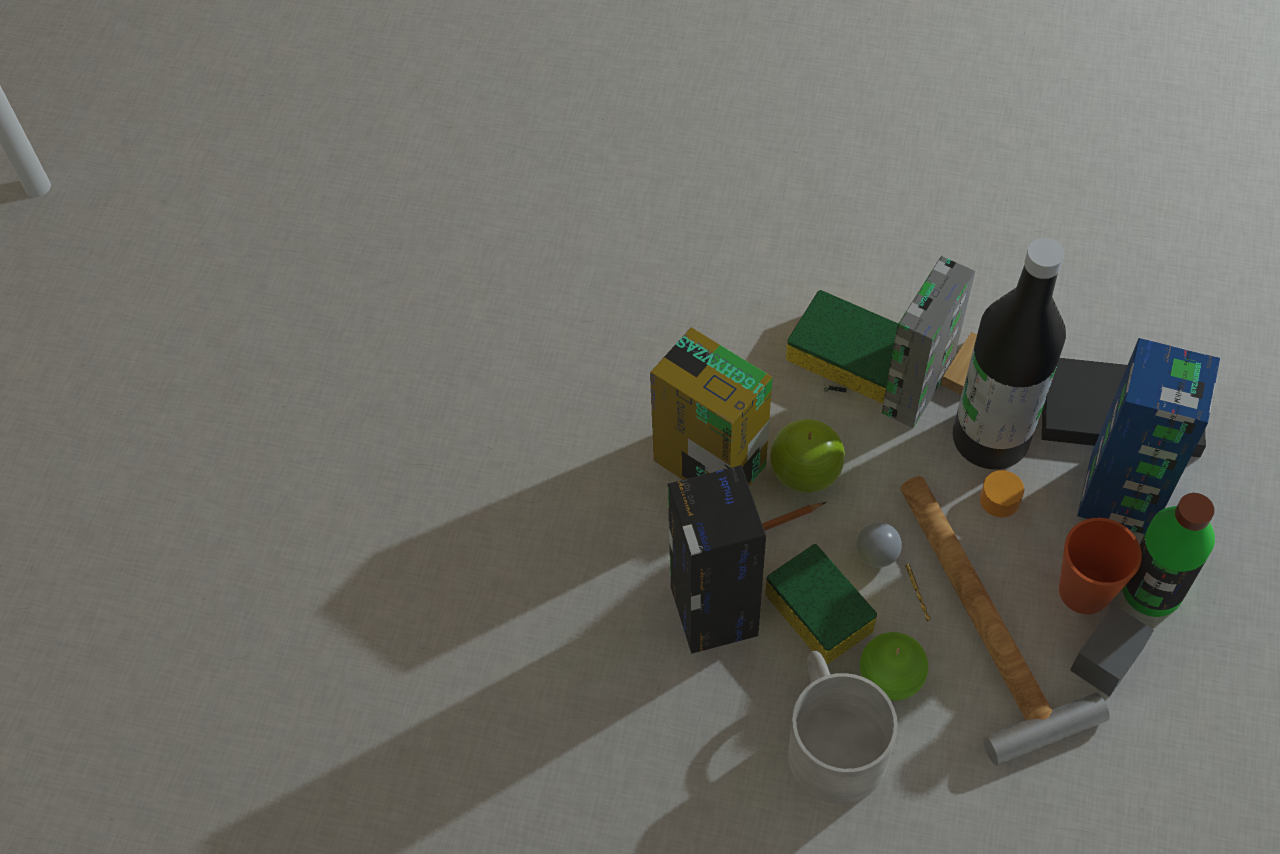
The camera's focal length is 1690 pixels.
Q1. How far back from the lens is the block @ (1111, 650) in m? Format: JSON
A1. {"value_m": 1.50}

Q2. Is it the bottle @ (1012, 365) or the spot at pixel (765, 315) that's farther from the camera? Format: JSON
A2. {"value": "spot at pixel (765, 315)"}

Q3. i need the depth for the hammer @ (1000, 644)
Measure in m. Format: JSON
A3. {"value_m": 1.52}

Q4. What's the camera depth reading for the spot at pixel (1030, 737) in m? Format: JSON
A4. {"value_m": 1.47}

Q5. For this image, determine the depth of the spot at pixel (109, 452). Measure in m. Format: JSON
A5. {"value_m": 1.68}

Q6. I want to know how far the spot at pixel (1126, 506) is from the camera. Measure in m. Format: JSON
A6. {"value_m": 1.57}

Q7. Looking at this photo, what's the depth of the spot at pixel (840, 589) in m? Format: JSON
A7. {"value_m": 1.54}

